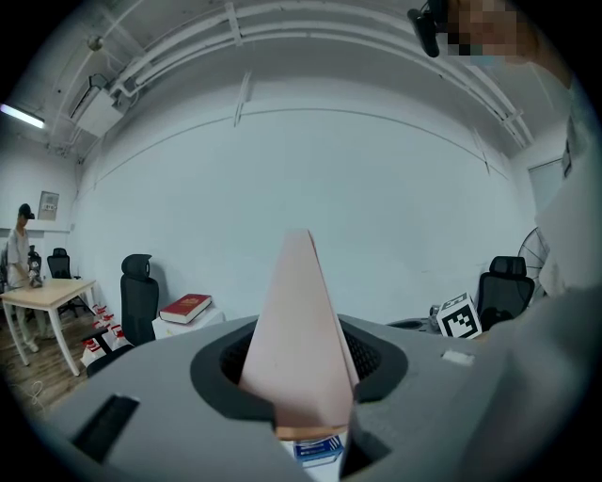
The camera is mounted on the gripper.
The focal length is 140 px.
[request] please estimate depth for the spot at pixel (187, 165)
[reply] 781 mm
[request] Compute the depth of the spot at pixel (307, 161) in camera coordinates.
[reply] 756 mm
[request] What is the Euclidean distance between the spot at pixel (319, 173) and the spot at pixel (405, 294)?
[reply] 899 mm
